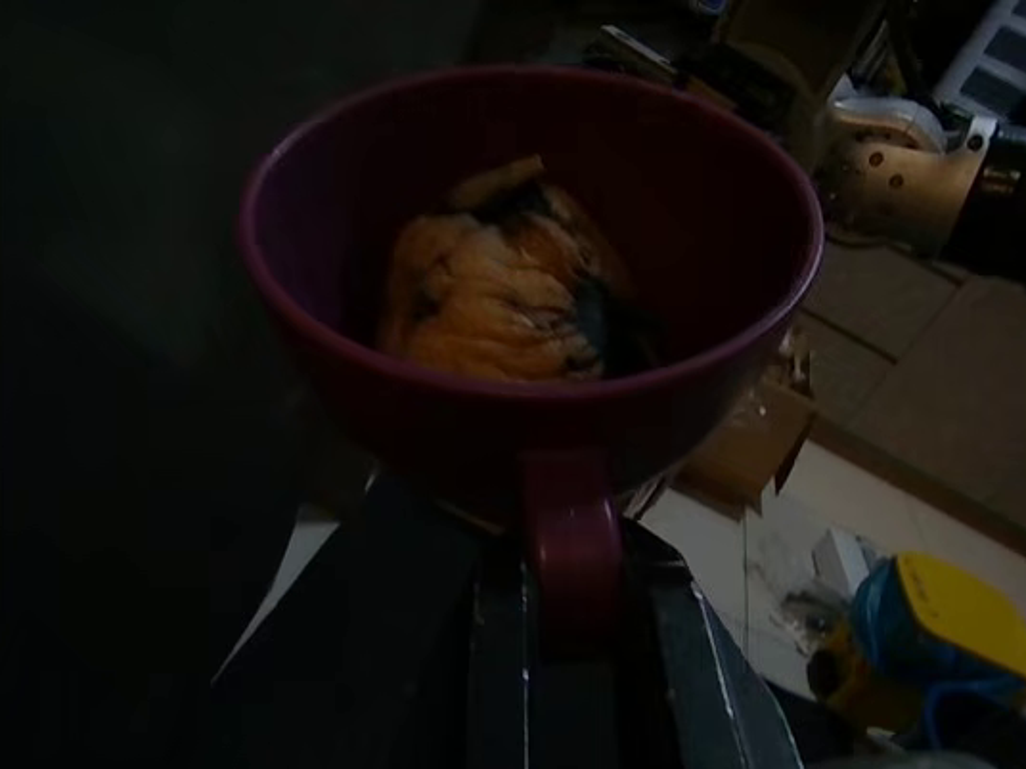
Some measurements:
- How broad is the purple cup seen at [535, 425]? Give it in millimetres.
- 81 mm
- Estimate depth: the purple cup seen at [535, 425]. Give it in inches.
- 4.0 in
